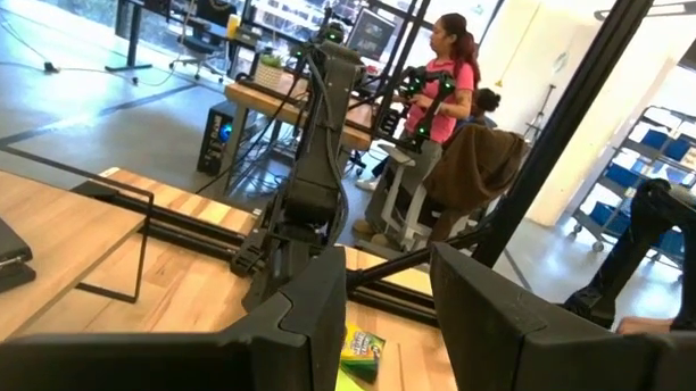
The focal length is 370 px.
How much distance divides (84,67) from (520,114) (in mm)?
4701

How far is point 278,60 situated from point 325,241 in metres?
1.797

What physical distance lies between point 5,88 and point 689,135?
19.799ft

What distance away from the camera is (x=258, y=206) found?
2411 millimetres

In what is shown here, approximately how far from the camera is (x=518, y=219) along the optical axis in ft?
2.065

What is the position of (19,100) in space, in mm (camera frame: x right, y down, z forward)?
(-2377, -688, 2683)

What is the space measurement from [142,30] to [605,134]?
5308 mm

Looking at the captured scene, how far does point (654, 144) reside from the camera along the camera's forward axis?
3.761 m

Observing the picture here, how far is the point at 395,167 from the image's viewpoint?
2.246 m

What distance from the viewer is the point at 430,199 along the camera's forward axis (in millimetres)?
2004

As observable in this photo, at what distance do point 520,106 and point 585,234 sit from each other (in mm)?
1809

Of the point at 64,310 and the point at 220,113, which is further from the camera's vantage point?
the point at 220,113

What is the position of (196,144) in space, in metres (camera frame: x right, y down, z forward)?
(-1.266, -0.422, 3.085)

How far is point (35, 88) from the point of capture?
2.952 meters

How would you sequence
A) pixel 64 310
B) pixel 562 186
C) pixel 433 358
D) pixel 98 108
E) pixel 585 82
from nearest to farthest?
pixel 64 310 → pixel 585 82 → pixel 433 358 → pixel 98 108 → pixel 562 186

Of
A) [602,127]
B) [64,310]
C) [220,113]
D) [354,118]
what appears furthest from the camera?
[602,127]

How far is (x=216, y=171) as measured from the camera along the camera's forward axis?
2691 millimetres

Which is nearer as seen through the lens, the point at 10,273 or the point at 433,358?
the point at 10,273

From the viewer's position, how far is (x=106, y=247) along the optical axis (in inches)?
15.95

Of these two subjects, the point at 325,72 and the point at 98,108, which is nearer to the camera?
the point at 325,72

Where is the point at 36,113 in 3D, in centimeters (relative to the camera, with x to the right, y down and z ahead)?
(-220.8, -58.5, 262.4)

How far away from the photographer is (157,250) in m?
0.651

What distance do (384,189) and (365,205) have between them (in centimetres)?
71.2
